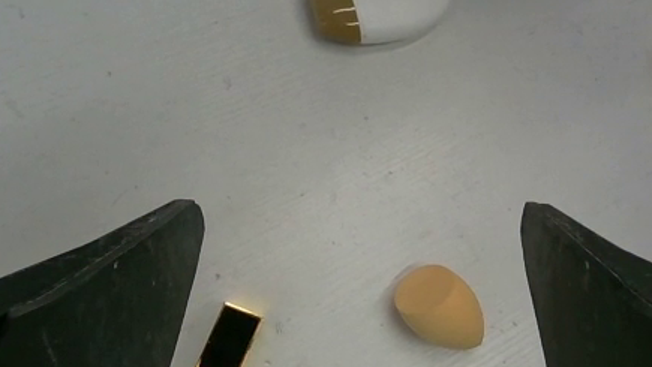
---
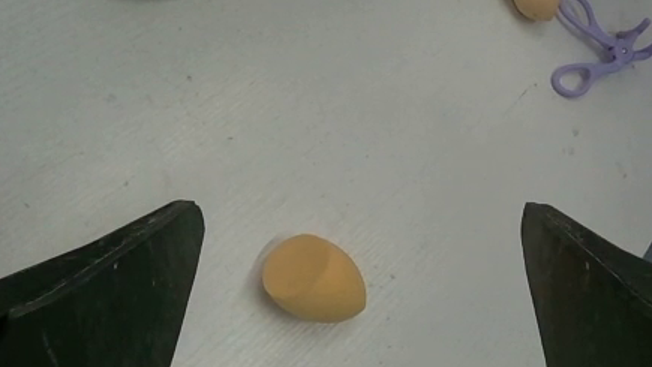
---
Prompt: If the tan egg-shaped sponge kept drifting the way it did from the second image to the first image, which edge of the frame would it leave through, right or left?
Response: right

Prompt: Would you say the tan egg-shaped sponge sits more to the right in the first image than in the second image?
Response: yes

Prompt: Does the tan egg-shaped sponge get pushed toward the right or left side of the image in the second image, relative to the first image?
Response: left

